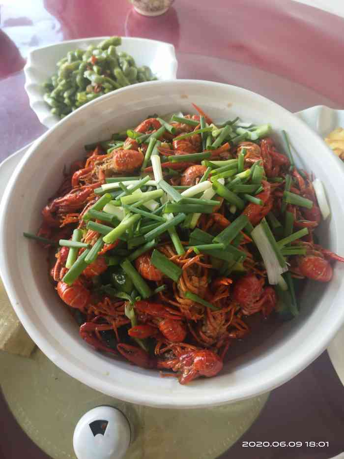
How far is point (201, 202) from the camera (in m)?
0.364
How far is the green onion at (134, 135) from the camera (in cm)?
43.5
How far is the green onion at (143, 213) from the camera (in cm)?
36.4
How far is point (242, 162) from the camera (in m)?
0.425
